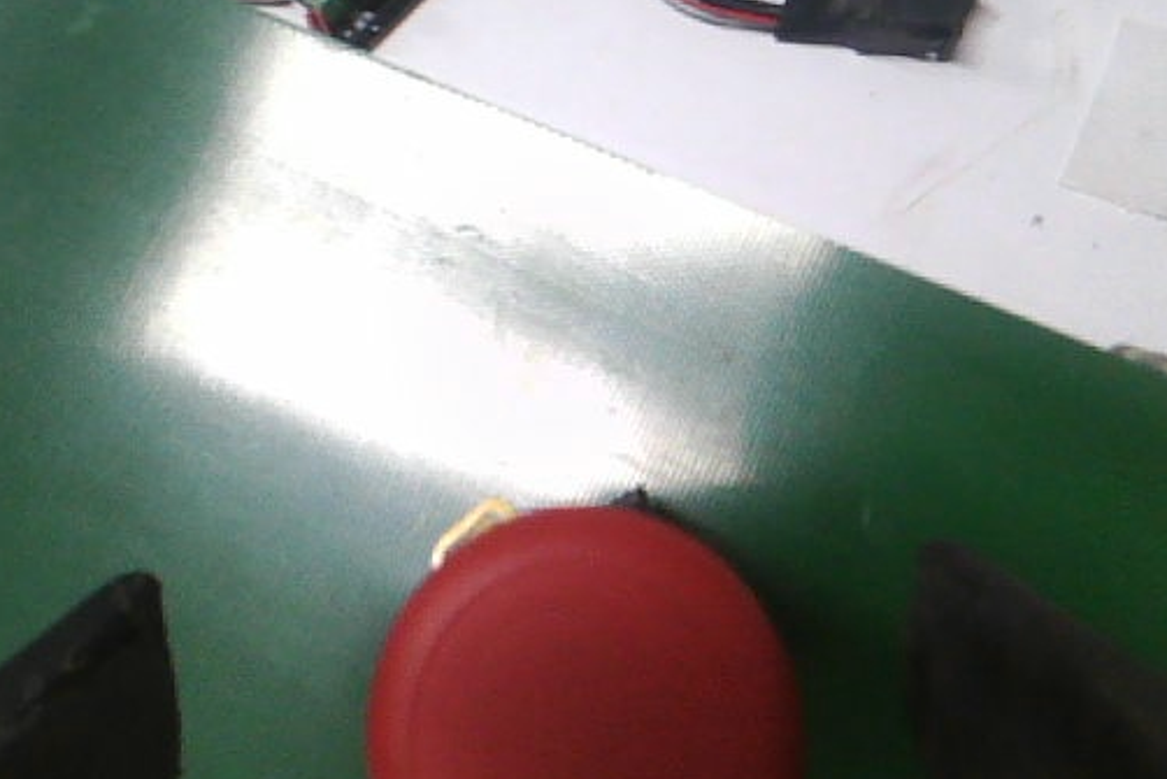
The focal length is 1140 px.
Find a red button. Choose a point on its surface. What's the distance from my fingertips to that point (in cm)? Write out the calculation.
Where the fingertips would meet: at (556, 650), depth ≈ 11.7 cm
Red button: at (589, 735), depth ≈ 11.8 cm
Ahead = object depth − fingertip depth = 11.8 − 11.7 = 0.1 cm
Right of the fingertips ≈ 0.3 cm
Down from the fingertips ≈ 0.9 cm
Straight-line distance = √(ahead² + right² + down²) = √(0.1² + 0.3² + 0.9²) = 1.0 cm
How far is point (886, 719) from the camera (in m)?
0.163
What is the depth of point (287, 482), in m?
0.182
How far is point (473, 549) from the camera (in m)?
0.131
